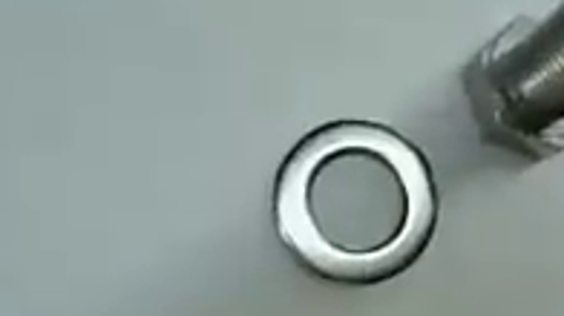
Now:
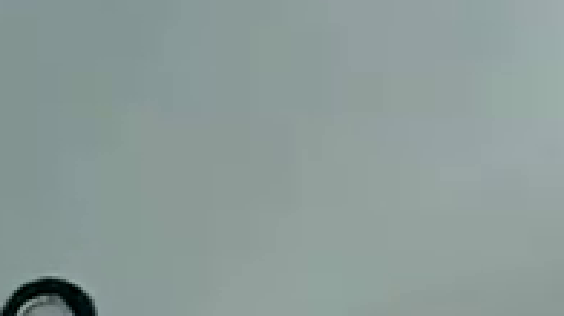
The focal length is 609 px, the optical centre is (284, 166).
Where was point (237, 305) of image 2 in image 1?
out of view
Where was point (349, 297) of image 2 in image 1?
out of view
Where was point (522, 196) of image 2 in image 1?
out of view
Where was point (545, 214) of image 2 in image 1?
out of view
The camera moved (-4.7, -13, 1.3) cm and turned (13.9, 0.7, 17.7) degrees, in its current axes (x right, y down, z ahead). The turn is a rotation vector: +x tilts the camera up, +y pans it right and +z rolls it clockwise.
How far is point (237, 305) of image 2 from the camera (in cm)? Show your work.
Match in image 1: out of view, so can't triangulate
Depth ≈ 17.4 cm
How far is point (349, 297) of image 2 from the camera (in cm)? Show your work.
Match in image 1: out of view, so can't triangulate
Depth ≈ 17.4 cm
